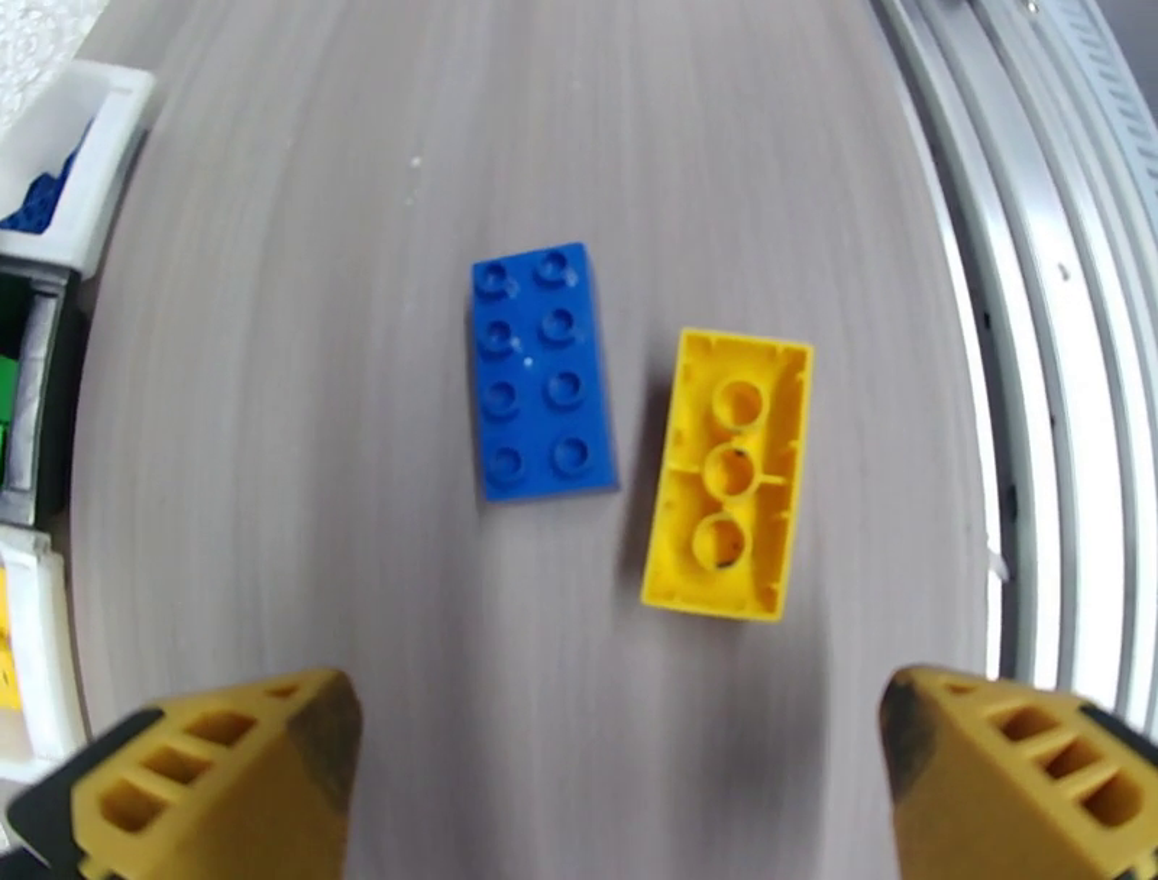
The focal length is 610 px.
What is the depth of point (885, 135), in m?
0.166
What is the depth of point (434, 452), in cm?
16.8
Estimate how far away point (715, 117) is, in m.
0.175
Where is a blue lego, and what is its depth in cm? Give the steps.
Location: (540, 401)
Opposite edges: (475, 380), (601, 365)
Size in the image = √((601 - 475)² + (380 - 365)²) = 127 px
True size ≈ 3.2 cm
Depth = focal length × true size / size in the image = 610 × 3.2 / 127 = 15.4 cm
